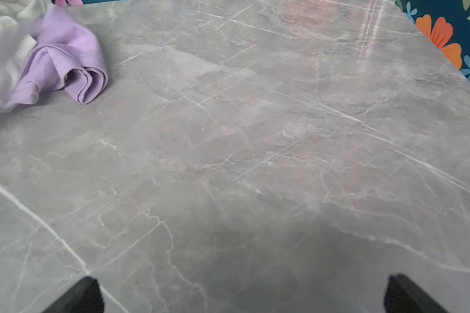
The horizontal and vertical correction to target the small lilac cloth @ (65, 64) is fifteen centimetres left and two centimetres up.
For the fingertips to be even with the small lilac cloth @ (65, 64), the arm must advance nineteen centimetres.
